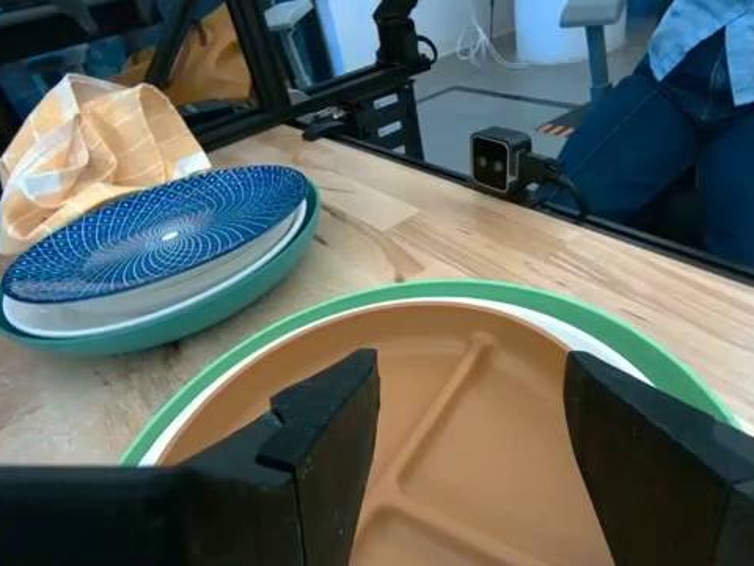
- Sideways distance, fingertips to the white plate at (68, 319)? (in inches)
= 8.7 left
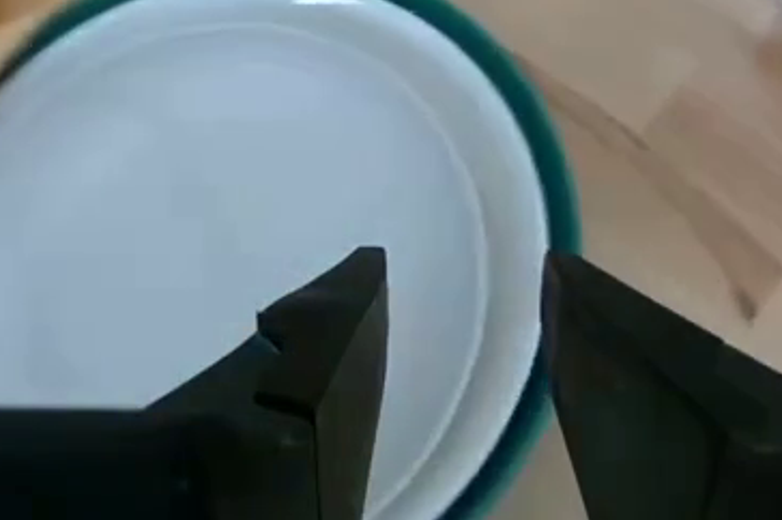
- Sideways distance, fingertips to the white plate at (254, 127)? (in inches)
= 2.4 left
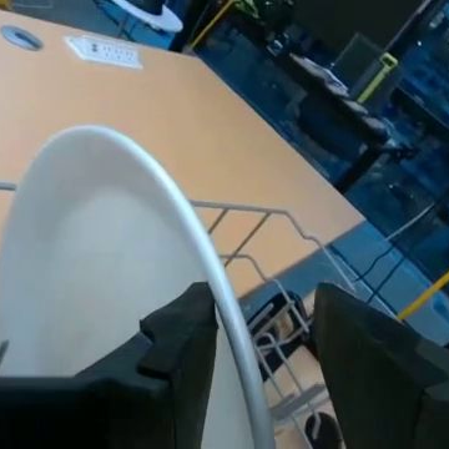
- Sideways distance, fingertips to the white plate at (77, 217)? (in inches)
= 2.8 left
